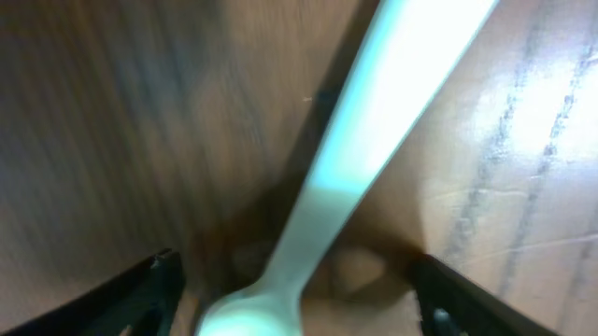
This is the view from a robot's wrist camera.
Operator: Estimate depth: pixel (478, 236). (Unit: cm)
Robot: I'd estimate 9.0 cm.
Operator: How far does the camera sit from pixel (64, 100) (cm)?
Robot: I'd say 8.9 cm.
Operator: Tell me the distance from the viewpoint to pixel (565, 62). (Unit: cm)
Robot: Roughly 7.3 cm.
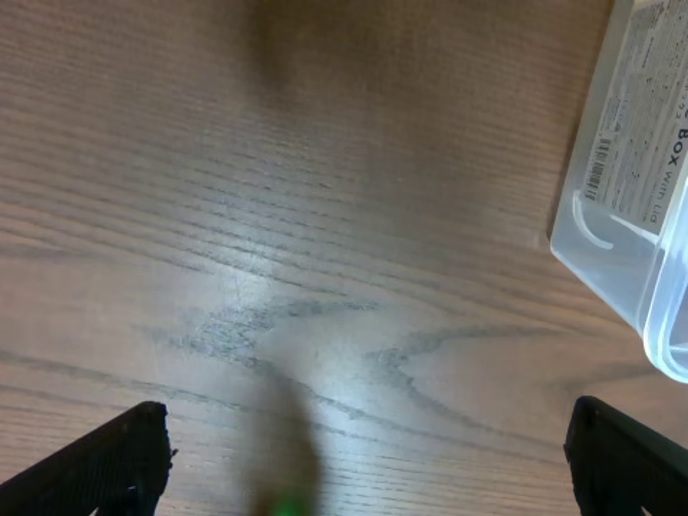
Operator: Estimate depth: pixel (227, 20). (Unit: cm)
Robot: I'd estimate 19.7 cm.
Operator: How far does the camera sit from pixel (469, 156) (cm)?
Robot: I'd say 22.2 cm.
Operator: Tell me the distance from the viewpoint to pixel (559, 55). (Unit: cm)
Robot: Roughly 21.0 cm.
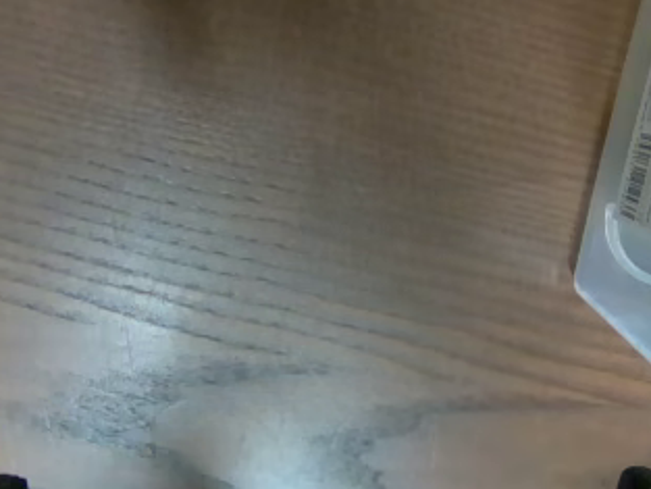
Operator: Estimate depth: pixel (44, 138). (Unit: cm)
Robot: I'd estimate 21.4 cm.
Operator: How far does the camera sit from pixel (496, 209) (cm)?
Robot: I'd say 23.9 cm.
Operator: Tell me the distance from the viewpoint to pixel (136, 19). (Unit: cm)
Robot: Roughly 20.8 cm.
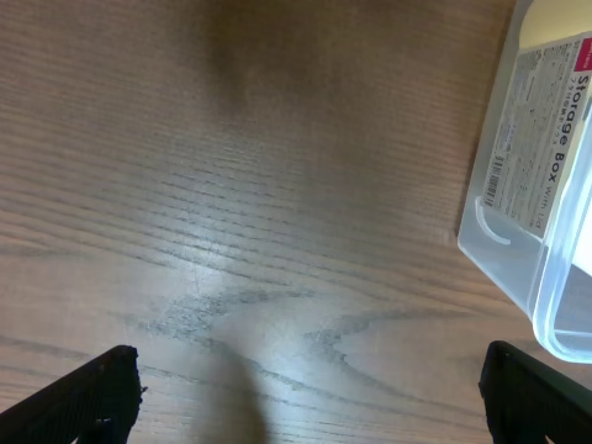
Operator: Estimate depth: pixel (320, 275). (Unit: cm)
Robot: I'd estimate 24.8 cm.
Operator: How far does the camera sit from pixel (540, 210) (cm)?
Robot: I'd say 16.1 cm.
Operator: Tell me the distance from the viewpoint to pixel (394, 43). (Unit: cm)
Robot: Roughly 21.4 cm.
